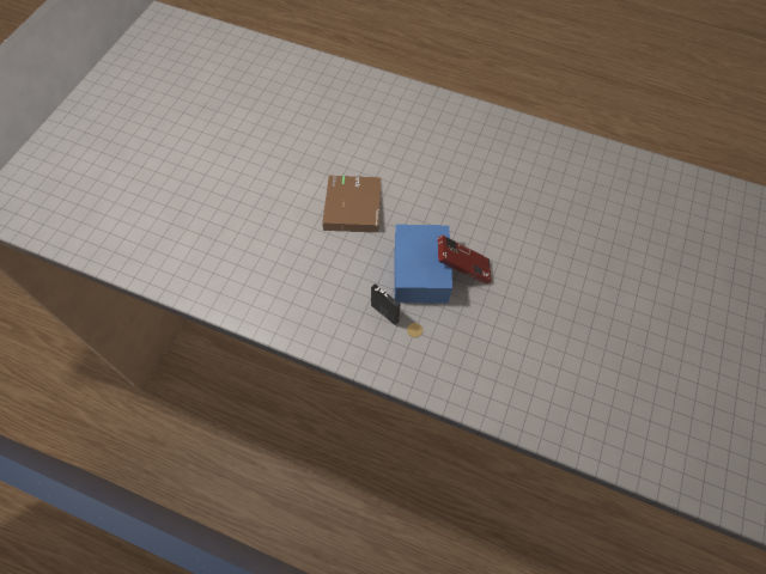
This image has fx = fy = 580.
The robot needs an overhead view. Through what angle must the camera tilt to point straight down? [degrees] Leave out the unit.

27

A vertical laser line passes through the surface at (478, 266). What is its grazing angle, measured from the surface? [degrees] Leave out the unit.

51

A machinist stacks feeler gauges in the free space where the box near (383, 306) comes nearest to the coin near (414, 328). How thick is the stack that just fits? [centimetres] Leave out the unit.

1.7

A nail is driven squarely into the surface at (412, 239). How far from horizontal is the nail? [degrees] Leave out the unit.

90

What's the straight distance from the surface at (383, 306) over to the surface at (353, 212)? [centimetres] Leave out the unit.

19.6

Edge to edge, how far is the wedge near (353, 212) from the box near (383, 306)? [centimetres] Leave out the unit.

13.4

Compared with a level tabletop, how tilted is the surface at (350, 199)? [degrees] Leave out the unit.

11

